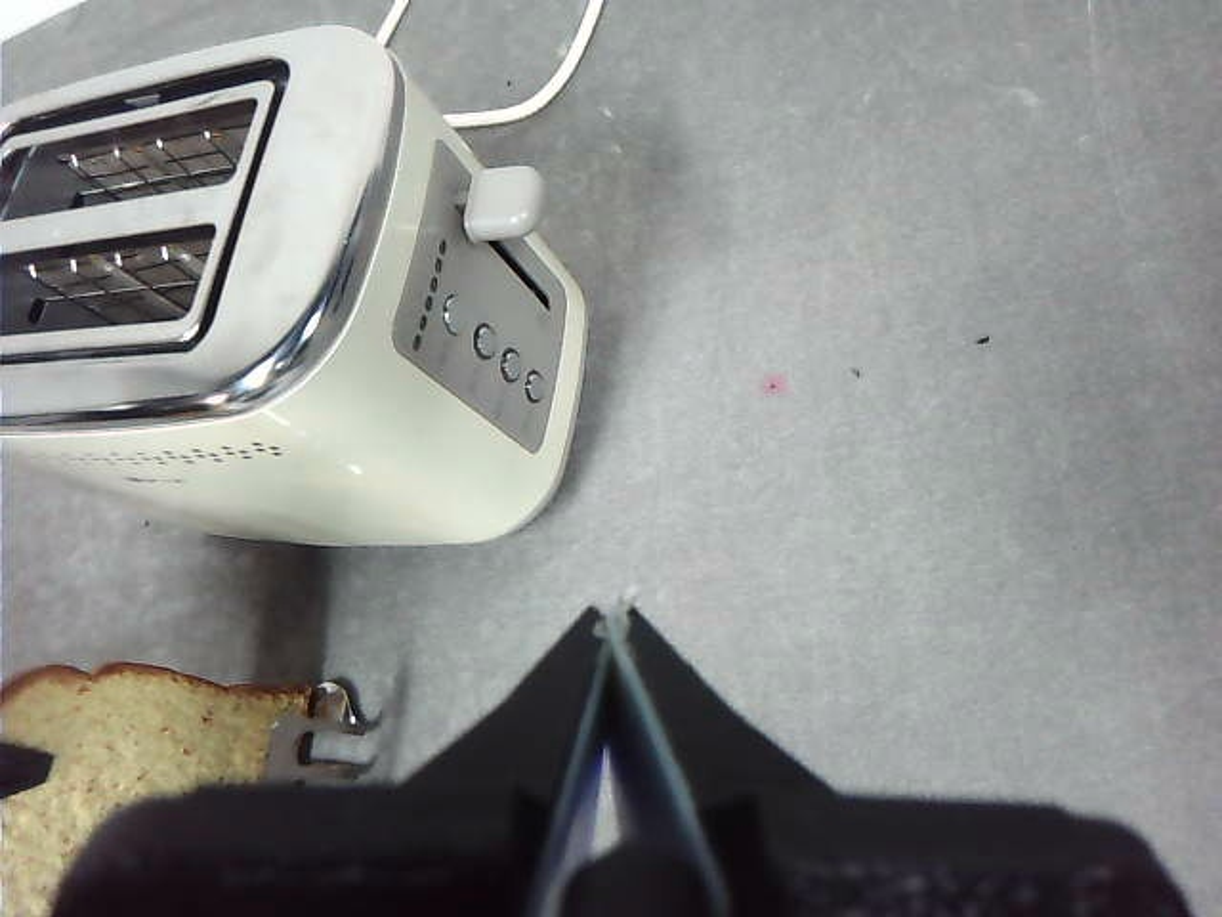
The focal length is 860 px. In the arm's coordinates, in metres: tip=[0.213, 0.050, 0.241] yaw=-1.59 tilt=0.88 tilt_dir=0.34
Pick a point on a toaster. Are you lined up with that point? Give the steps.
Toaster: at (291, 323)
Where the gripper would land if lowered vertically: (850, 763)
Error right in the picture ~ -0.124 m
Error up in the picture ~ 0.109 m
Picture right, in the arm's axes = (cos(yaw), sin(yaw)) = (cos(-1.59), sin(-1.59)) = (-0.019, -1.000)
Picture up, in the arm's axes = (-sin(yaw), cos(yaw)) = (1.000, -0.019)
Move = error right * picture right + error up * picture up = -0.124 * (-0.019, -1.000) + 0.109 * (1.000, -0.019) = (0.111, 0.122) m
New position = tip + move = (0.213, 0.050) + (0.111, 0.122) = (0.324, 0.172) m
Length of the move = sqrt(0.111**2 + 0.122**2) = 0.165 m
Lined up (within 0.02 m)? 0.165 >= 0.02, so no
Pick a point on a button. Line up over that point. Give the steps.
Button: at (485, 335)
Where the gripper would land if lowered vertically: (850, 763)
Error right in the picture ~ -0.104 m
Error up in the picture ~ 0.144 m
Picture right, in the arm's axes = (cos(yaw), sin(yaw)) = (cos(-1.59), sin(-1.59)) = (-0.019, -1.000)
Picture up, in the arm's axes = (-sin(yaw), cos(yaw)) = (1.000, -0.019)
Move = error right * picture right + error up * picture up = -0.104 * (-0.019, -1.000) + 0.144 * (1.000, -0.019) = (0.146, 0.101) m
New position = tip + move = (0.213, 0.050) + (0.146, 0.101) = (0.359, 0.151) m
Length of the move = sqrt(0.146**2 + 0.101**2) = 0.178 m
Lined up before moving (within 0.02 m)? 0.178 >= 0.02, so no
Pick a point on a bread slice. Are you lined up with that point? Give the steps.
Bread slice: at (128, 730)
Where the gripper would land if lowered vertically: (850, 763)
Error right in the picture ~ -0.224 m
Error up in the picture ~ 0.004 m
Picture right, in the arm's axes = (cos(yaw), sin(yaw)) = (cos(-1.59), sin(-1.59)) = (-0.019, -1.000)
Picture up, in the arm's axes = (-sin(yaw), cos(yaw)) = (1.000, -0.019)
Move = error right * picture right + error up * picture up = -0.224 * (-0.019, -1.000) + 0.004 * (1.000, -0.019) = (0.008, 0.224) m
New position = tip + move = (0.213, 0.050) + (0.008, 0.224) = (0.221, 0.274) m
Length of the move = sqrt(0.008**2 + 0.224**2) = 0.224 m
Lined up (within 0.02 m)? 0.224 >= 0.02, so no
